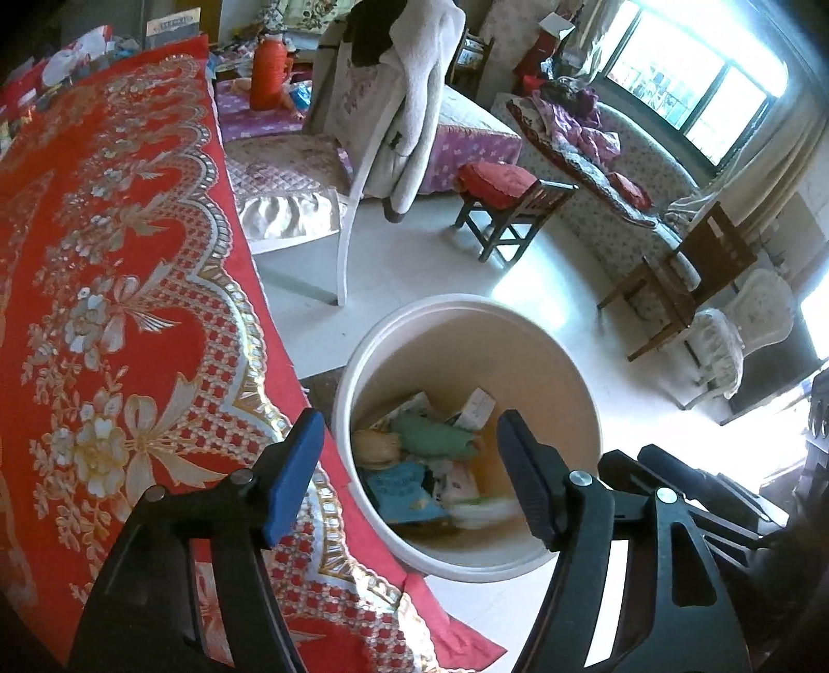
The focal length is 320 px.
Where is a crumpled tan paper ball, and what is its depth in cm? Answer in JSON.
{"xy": [376, 448], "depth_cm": 41.0}
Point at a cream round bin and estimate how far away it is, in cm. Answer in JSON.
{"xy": [469, 306], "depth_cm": 31.2}
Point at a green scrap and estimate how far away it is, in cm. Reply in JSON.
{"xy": [436, 435], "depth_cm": 41.2}
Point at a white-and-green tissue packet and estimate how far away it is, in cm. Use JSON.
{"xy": [482, 510], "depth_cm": 34.2}
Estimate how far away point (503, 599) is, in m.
0.725
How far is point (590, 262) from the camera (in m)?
1.754
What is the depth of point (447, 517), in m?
0.342
